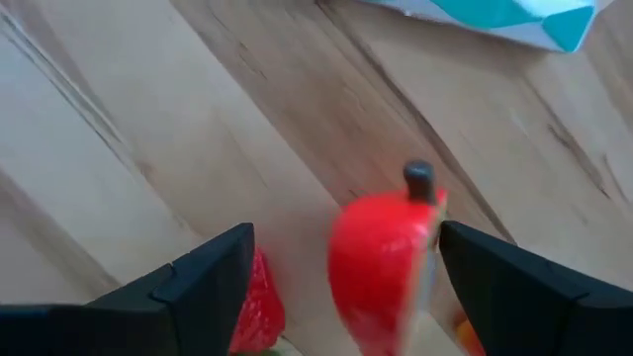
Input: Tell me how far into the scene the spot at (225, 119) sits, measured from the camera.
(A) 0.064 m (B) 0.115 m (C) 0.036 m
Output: (B) 0.115 m
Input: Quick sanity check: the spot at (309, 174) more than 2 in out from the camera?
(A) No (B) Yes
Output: (B) Yes
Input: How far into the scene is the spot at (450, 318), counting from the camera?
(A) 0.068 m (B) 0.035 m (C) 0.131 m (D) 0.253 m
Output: (C) 0.131 m
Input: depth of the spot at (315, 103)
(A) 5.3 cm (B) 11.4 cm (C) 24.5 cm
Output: (B) 11.4 cm
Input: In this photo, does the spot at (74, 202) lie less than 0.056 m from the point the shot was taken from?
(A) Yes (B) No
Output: (B) No
